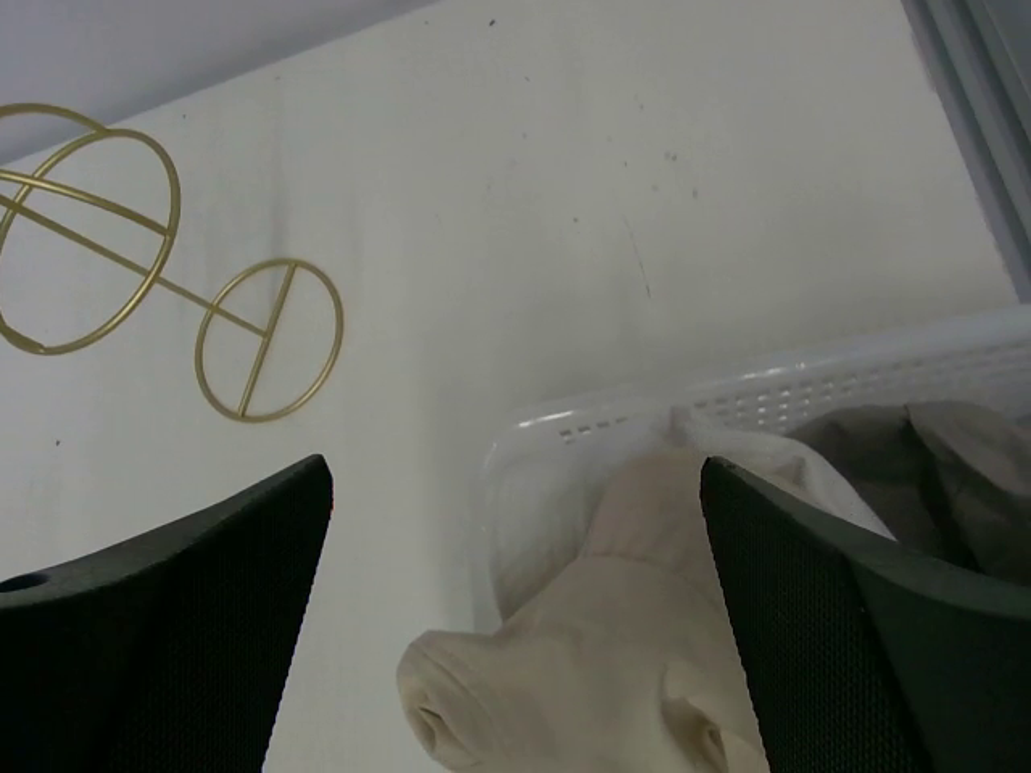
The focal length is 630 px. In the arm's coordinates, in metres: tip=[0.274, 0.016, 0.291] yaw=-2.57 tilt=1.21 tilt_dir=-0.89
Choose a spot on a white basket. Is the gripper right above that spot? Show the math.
White basket: at (838, 380)
Where the gripper would land: (608, 516)
Gap right in the picture ≈ 0.106 m
Gap up in the picture ≈ 0.066 m
Picture right, in the arm's axes = (cos(yaw), sin(yaw)) = (cos(-2.57), sin(-2.57)) = (-0.841, -0.541)
Picture up, in the arm's axes = (-sin(yaw), cos(yaw)) = (0.541, -0.841)
Move = gap right * picture right + gap up * picture up = 0.106 * (-0.841, -0.541) + 0.066 * (0.541, -0.841) = (-0.053, -0.113) m
New position = tip + move = (0.274, 0.016) + (-0.053, -0.113) = (0.221, -0.097) m
Length of the move = sqrt((-0.053)^2 + (-0.113)^2) = 0.125 m
Lined up (within 0.02 m)? 0.125 >= 0.02, so no
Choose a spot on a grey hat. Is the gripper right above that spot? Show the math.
Grey hat: at (949, 451)
Where the gripper would land: (608, 516)
Gap right in the picture ≈ 0.145 m
Gap up in the picture ≈ 0.027 m
Picture right, in the arm's axes = (cos(yaw), sin(yaw)) = (cos(-2.57), sin(-2.57)) = (-0.841, -0.541)
Picture up, in the arm's axes = (-sin(yaw), cos(yaw)) = (0.541, -0.841)
Move = gap right * picture right + gap up * picture up = 0.145 * (-0.841, -0.541) + 0.027 * (0.541, -0.841) = (-0.107, -0.101) m
New position = tip + move = (0.274, 0.016) + (-0.107, -0.101) = (0.167, -0.085) m
Length of the move = sqrt((-0.107)^2 + (-0.101)^2) = 0.147 m
Lined up (within 0.02 m)? 0.147 >= 0.02, so no
